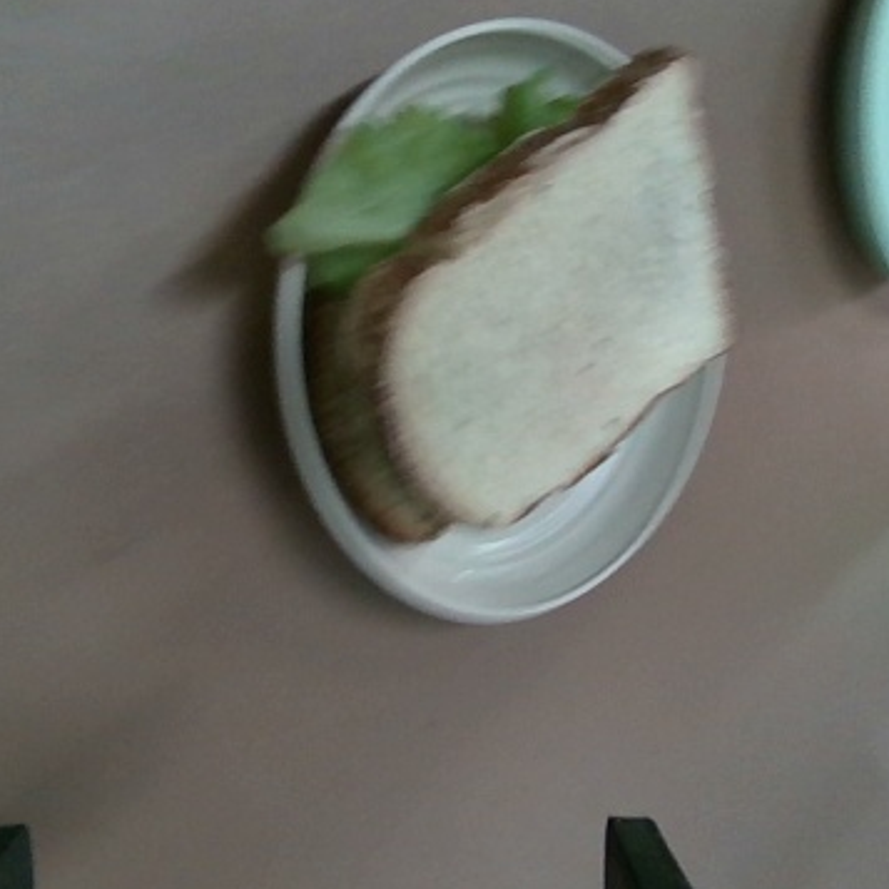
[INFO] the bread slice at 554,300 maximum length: 0.152 m
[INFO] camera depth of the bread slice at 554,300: 0.294 m
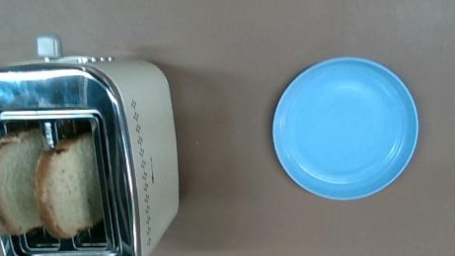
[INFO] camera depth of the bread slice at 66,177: 0.370 m
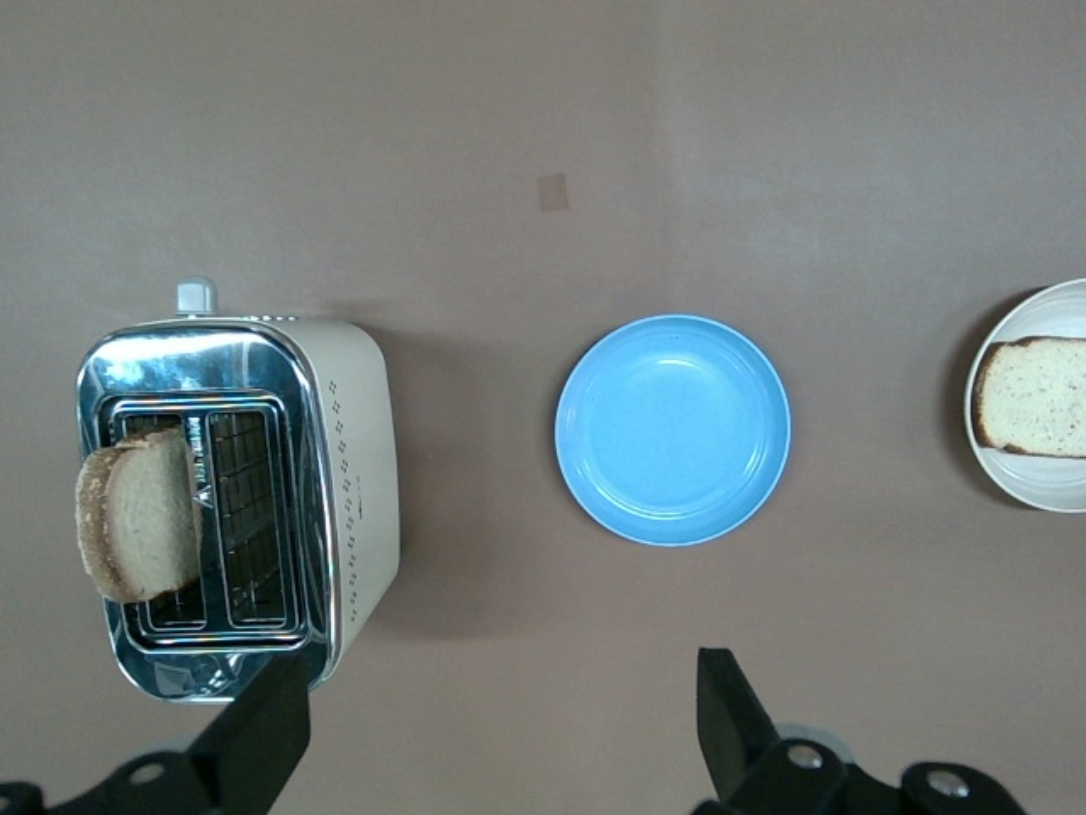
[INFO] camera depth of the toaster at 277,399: 0.397 m
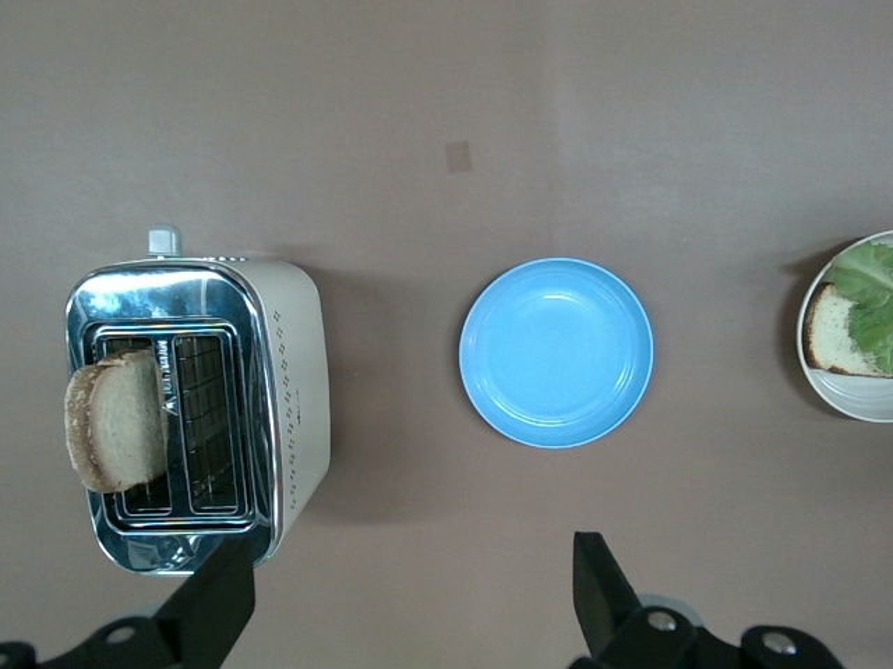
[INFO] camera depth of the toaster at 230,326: 0.394 m
